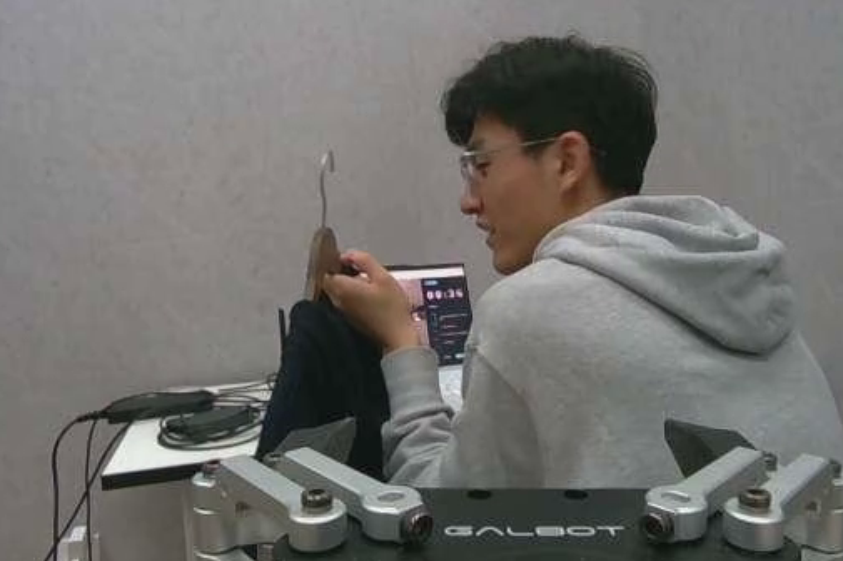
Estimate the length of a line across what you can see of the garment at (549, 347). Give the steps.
Real span ≈ 43.0 cm
Edge pixels: (385, 359), (796, 331)
Span in pixels = √((796 - 385)² + (359 - 331)²) = 412 px
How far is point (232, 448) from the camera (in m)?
1.044
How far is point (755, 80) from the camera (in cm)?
140.6
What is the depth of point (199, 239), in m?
1.473
